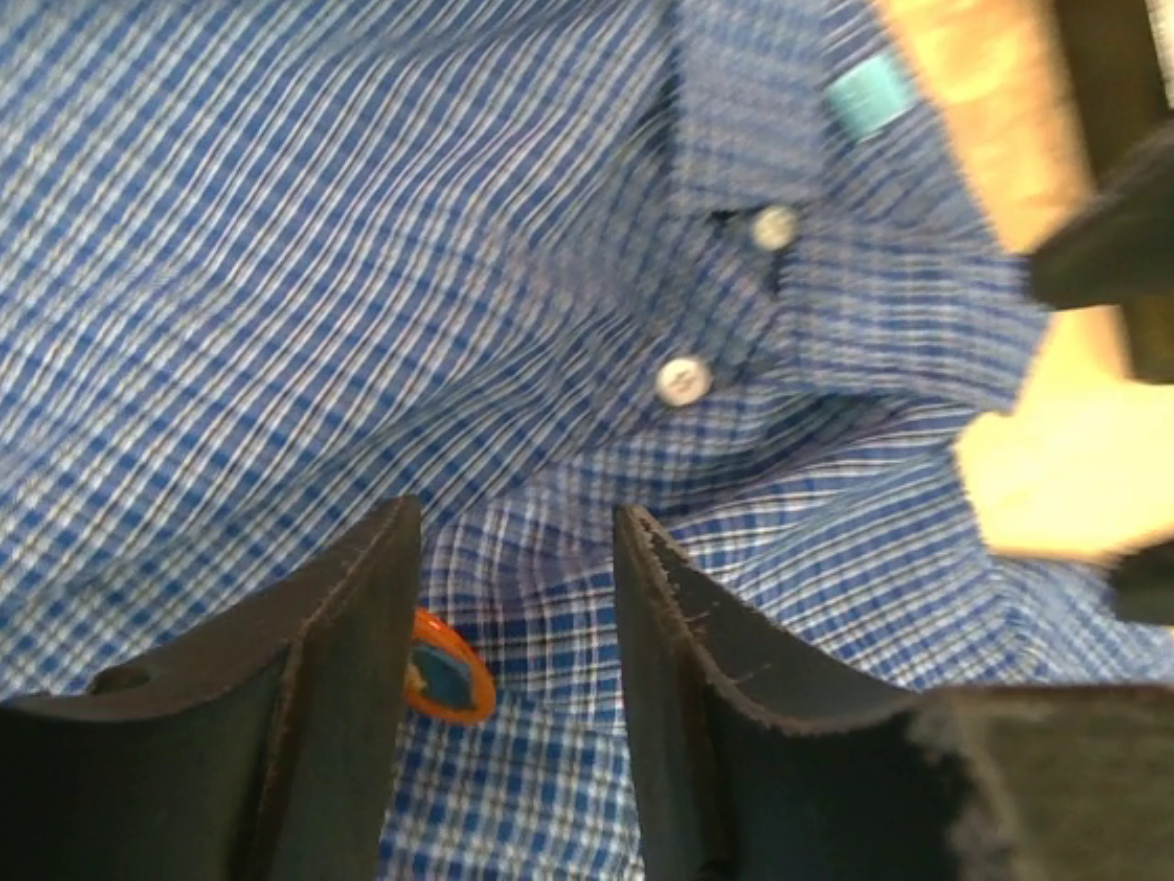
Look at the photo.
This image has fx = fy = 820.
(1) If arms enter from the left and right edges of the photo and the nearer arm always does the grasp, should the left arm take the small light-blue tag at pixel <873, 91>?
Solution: No.
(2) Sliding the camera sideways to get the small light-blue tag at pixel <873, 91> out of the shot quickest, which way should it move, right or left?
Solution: Left.
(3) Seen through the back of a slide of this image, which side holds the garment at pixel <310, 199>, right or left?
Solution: Right.
